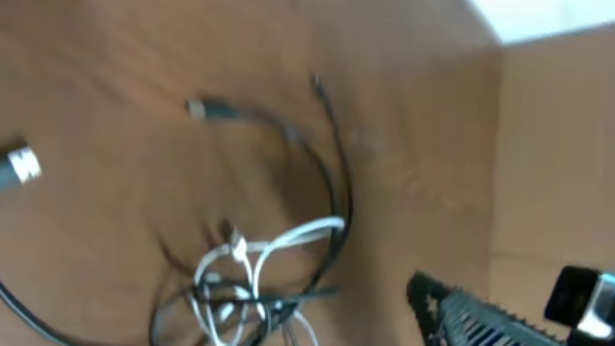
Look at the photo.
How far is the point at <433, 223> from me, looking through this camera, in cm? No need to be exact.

roughly 76 centimeters

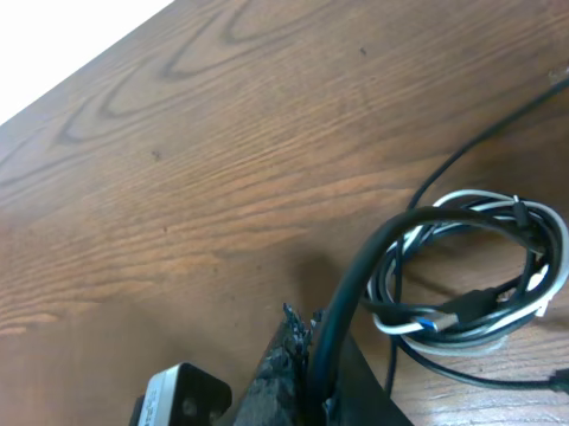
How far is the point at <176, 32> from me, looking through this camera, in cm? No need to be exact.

roughly 47 centimeters

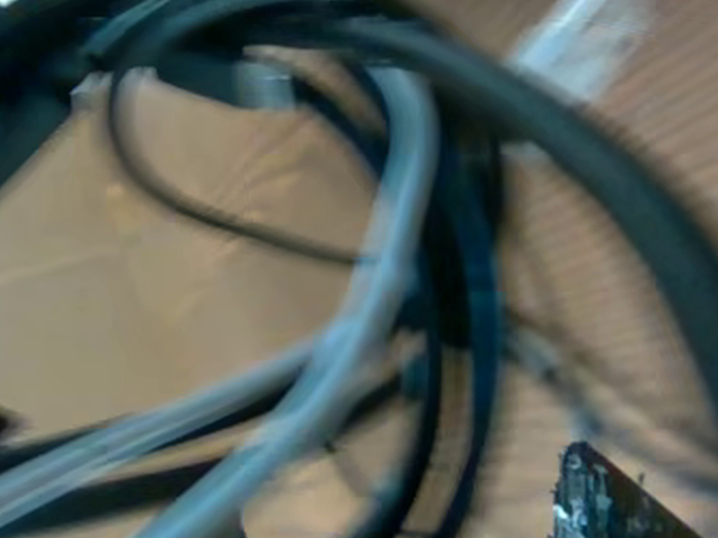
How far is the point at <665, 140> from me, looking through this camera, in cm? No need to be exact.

roughly 17 centimeters

